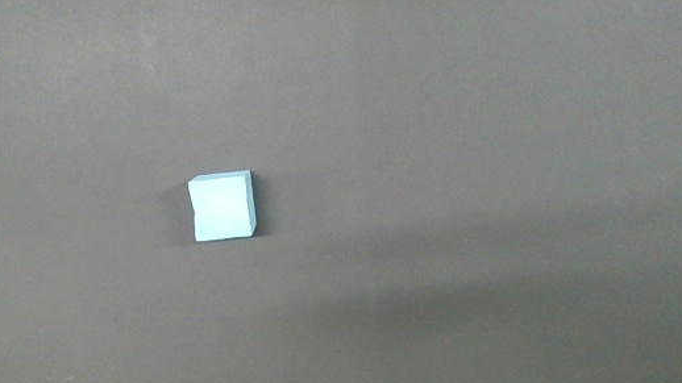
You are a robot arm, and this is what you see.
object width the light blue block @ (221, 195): 6 cm
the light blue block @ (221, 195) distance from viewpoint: 52 cm
